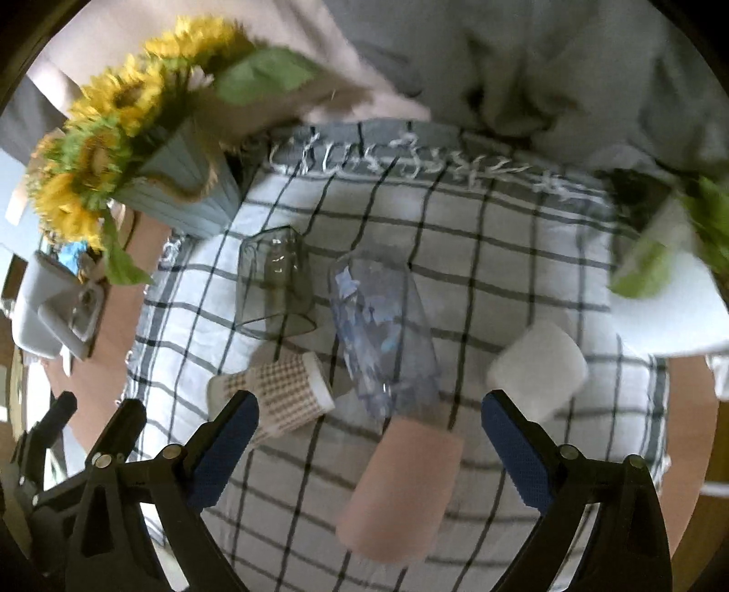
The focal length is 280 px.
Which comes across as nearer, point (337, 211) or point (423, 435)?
point (423, 435)

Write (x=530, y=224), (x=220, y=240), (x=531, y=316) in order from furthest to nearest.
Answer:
(x=220, y=240) > (x=530, y=224) > (x=531, y=316)

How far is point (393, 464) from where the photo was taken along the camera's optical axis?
0.17 m

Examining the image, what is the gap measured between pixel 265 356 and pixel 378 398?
134 millimetres

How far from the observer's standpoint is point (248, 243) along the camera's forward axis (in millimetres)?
247

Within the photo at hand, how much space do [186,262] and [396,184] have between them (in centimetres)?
29.2

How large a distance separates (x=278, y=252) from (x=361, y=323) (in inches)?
4.24

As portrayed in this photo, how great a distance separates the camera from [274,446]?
0.767 ft

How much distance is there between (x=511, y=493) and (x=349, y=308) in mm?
216

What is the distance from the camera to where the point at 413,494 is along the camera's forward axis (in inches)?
6.05

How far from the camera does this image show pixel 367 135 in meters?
0.29

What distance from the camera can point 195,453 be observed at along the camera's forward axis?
66mm

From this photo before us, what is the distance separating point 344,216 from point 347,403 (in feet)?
0.64

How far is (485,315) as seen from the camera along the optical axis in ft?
0.79

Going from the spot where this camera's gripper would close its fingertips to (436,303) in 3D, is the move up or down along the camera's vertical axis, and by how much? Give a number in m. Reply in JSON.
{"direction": "up", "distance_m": 0.045}

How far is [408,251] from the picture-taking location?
0.889 feet

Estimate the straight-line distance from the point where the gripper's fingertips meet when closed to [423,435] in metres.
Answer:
0.07

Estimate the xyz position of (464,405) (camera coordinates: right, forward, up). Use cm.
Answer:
(8.2, 22.1, -7.9)

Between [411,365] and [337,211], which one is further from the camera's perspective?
[337,211]

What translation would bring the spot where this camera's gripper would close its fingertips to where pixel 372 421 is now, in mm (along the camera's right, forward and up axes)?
(3, 100, -56)

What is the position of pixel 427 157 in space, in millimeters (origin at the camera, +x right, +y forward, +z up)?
(68, 281, 178)

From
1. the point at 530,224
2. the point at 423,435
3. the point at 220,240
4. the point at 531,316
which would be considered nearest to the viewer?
the point at 423,435

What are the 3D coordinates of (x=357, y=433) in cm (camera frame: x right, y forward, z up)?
(-0.9, 22.7, -10.4)

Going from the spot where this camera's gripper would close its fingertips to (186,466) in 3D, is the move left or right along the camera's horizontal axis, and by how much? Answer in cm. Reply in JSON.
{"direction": "left", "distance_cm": 5.4}

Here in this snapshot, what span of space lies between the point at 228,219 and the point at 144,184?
0.468 feet

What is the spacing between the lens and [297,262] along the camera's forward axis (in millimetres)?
244

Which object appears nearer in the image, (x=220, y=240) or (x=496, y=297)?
(x=496, y=297)
